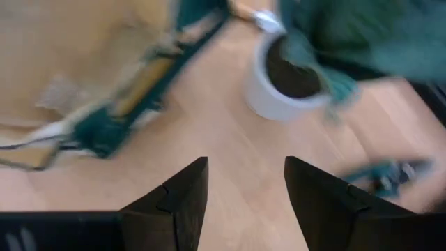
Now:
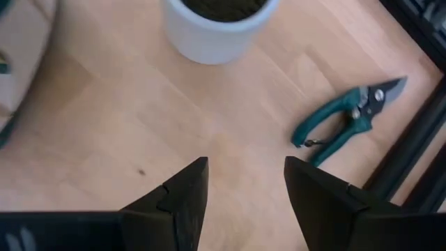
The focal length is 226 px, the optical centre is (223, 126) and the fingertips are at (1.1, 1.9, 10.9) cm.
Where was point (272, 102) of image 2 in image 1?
[315, 158]
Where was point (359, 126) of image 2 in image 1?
[386, 191]
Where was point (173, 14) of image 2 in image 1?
[254, 81]
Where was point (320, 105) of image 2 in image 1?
[353, 167]
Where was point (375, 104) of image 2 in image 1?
[402, 175]
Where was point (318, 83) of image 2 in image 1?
[355, 149]
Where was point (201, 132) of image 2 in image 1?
[256, 172]
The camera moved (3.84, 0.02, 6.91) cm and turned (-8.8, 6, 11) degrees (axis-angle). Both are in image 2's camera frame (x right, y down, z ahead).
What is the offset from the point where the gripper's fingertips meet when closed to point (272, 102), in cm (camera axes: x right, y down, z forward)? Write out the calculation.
Match in image 1: (315, 158)
Lens distortion: small, but there's too little parallax to triangulate reliably
Estimated depth ≈ 24.1 cm
Right of the camera = (x - centre x) · depth / focal length = (272 - 223) · 24.1 / 226 = 5.2 cm
Down from the camera = (y - centre y) · depth / focal length = (102 - 126) · 24.1 / 226 = -2.6 cm
Offset = (right, down, depth) - fingertips = (5.2, -2.6, 24.1) - (1.1, 1.9, 10.9) = (4.1, -4.5, 13.2) cm
Between the fingers? no
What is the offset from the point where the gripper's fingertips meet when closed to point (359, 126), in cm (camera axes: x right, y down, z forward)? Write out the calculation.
Match in image 1: (386, 191)
Lens distortion: small
Corrected for the turn = (386, 191) rotated by (8.8, -6, -11) degrees = (355, 125)
Disparity in x = 355 - 359 = -4 px, too small to triangulate
Estimated depth ≈ 24.3 cm
Right of the camera = (x - centre x) · depth / focal length = (359 - 223) · 24.3 / 226 = 14.6 cm
Down from the camera = (y - centre y) · depth / focal length = (126 - 126) · 24.3 / 226 = 0.0 cm
Offset = (right, down, depth) - fingertips = (14.6, 0.0, 24.3) - (1.1, 1.9, 10.9) = (13.5, -1.9, 13.4) cm
Between the fingers? no
